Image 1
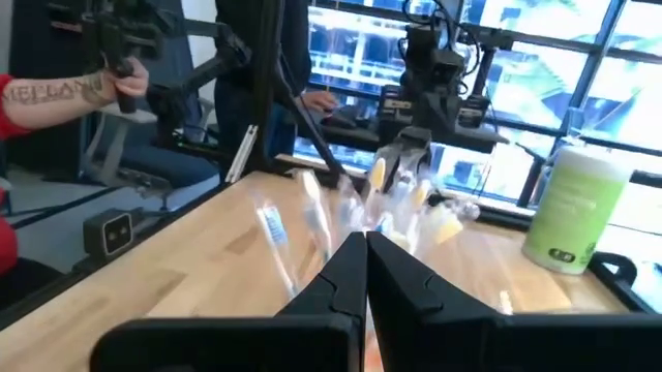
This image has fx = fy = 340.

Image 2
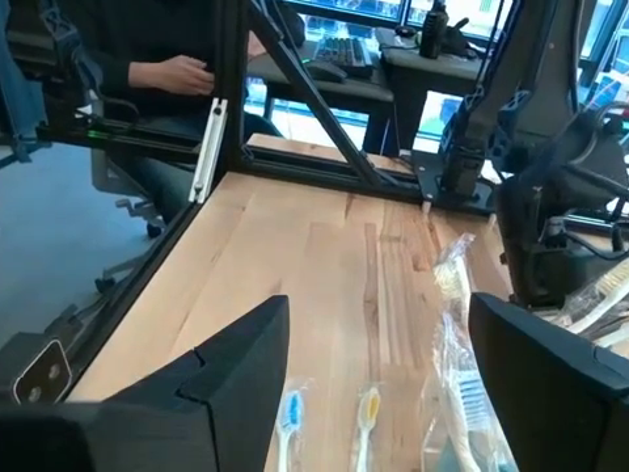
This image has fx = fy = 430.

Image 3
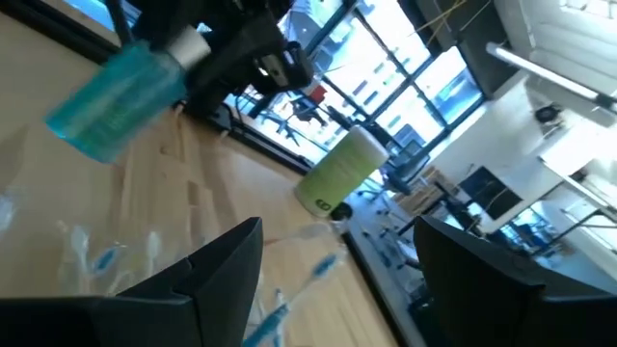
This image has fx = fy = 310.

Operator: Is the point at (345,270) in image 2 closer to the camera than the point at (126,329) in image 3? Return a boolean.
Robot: False
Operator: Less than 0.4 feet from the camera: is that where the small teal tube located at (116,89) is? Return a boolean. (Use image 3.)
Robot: False
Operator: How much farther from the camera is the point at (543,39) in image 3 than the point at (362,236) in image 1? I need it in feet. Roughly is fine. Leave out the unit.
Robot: 12
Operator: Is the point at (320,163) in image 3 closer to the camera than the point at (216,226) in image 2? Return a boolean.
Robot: False
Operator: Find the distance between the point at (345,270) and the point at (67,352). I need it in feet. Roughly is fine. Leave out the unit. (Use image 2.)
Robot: 1
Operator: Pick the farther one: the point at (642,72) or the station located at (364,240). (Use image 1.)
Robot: point at (642,72)
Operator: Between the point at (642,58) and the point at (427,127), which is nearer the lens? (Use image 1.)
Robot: point at (427,127)
